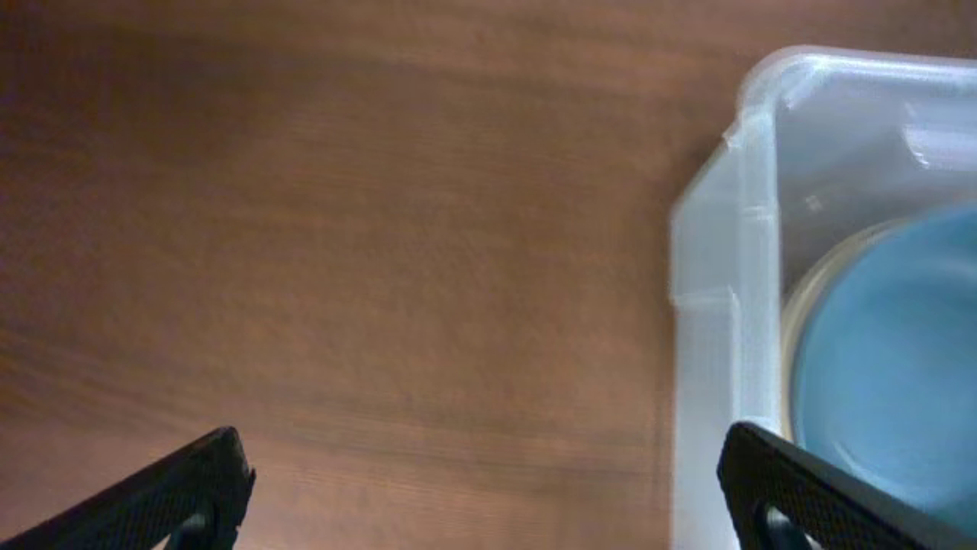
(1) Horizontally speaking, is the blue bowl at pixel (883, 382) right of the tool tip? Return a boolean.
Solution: true
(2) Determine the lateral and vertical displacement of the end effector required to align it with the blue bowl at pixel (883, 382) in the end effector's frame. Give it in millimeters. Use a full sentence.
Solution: Move the gripper 232 mm to the right and 112 mm down.
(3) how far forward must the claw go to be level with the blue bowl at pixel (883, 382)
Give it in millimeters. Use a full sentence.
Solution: The blue bowl at pixel (883, 382) lies ahead of the gripper tips, along the gripper axis, by 162 mm.
